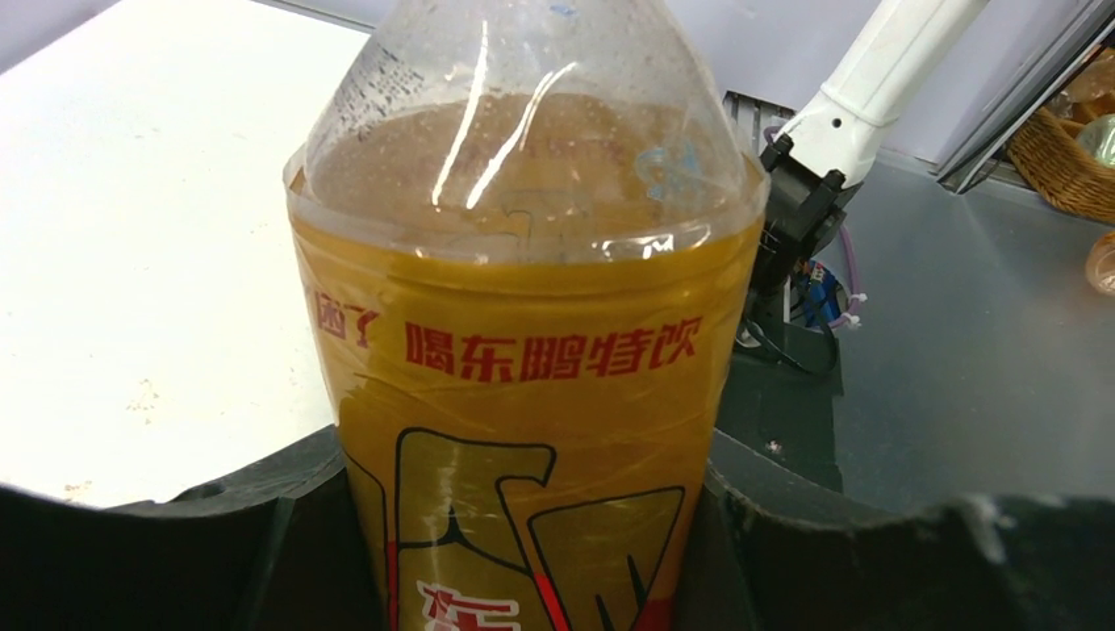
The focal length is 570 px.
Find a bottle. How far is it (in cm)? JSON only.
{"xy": [1101, 257], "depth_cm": 60.3}
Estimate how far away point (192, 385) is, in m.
0.42
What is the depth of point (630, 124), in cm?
6.5
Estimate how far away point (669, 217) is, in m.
0.06
